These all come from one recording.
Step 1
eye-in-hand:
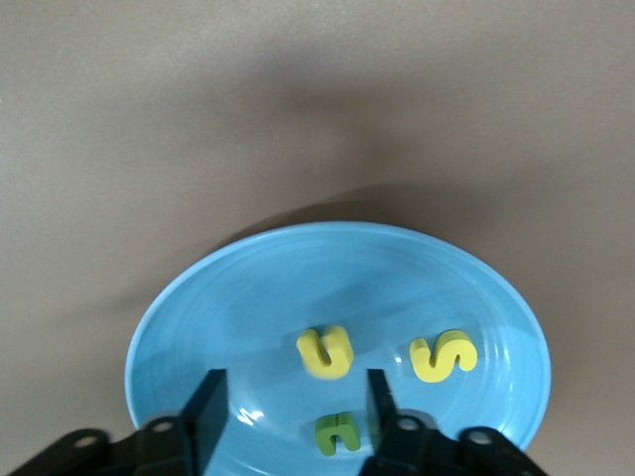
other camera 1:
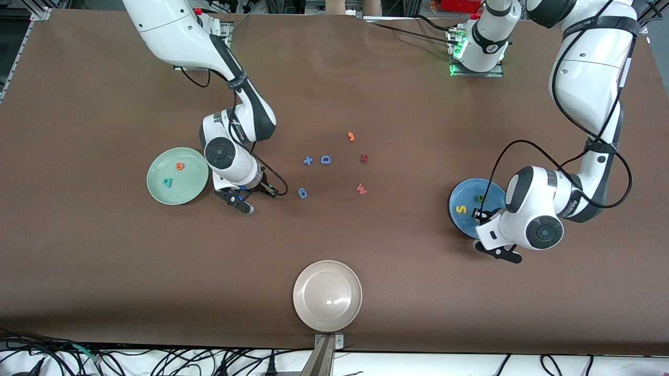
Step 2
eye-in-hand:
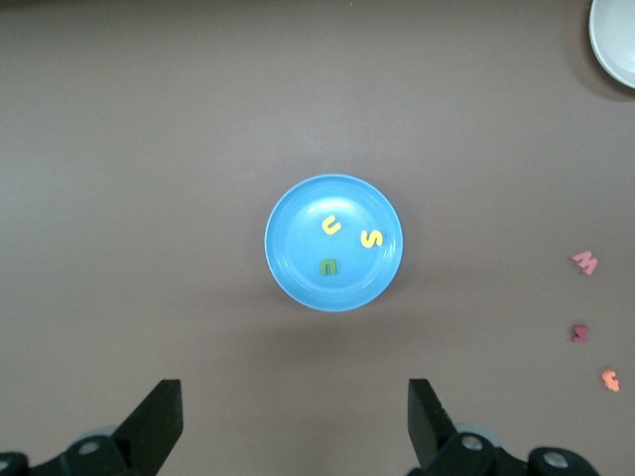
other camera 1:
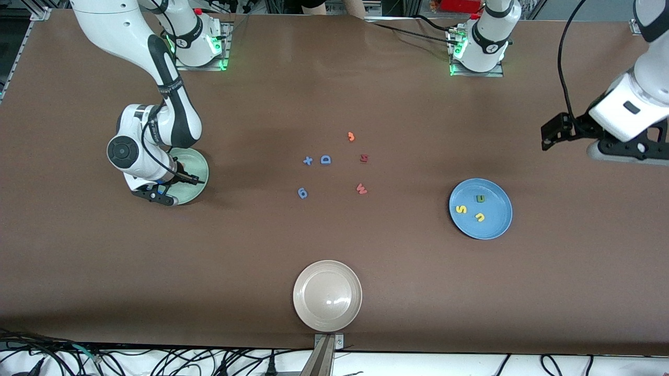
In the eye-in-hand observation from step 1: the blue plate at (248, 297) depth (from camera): 6.7 in
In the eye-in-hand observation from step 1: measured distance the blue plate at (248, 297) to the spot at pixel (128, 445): 2.9 in
